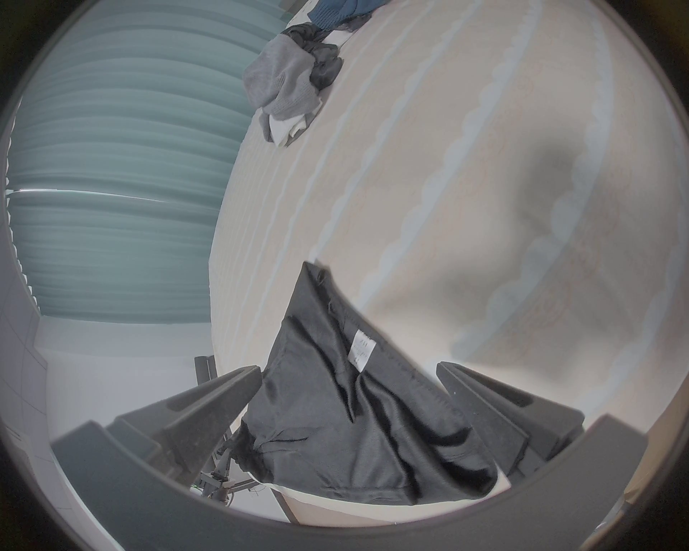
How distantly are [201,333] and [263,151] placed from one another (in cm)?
254.0

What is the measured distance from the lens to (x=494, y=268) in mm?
83

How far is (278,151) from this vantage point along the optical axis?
0.32 metres

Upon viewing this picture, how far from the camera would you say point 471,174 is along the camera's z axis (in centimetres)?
9.0

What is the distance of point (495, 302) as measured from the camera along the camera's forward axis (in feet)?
0.27

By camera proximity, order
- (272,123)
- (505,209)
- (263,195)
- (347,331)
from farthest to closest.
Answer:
(263,195) → (272,123) → (347,331) → (505,209)

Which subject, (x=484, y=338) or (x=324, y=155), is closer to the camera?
(x=484, y=338)

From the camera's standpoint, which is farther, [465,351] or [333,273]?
[333,273]

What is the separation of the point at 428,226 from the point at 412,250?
19 millimetres

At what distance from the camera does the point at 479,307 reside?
0.09 metres

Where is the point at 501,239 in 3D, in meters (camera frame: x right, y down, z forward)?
(0.084, -0.020, 0.080)

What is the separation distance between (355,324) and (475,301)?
0.298 ft

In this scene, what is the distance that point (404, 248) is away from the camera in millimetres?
124

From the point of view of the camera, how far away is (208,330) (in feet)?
6.86

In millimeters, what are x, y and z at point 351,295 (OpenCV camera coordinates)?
(6, 16, 158)

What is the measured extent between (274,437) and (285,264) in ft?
0.96

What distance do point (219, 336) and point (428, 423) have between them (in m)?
0.90

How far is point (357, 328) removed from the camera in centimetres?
14.8

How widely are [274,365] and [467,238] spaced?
0.842ft

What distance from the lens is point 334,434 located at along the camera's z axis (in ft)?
0.47

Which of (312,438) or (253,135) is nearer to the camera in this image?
(312,438)

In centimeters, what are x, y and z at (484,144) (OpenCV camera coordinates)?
(8.6, -8.1, 8.2)

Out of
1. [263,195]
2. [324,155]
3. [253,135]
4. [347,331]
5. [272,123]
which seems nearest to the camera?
[347,331]
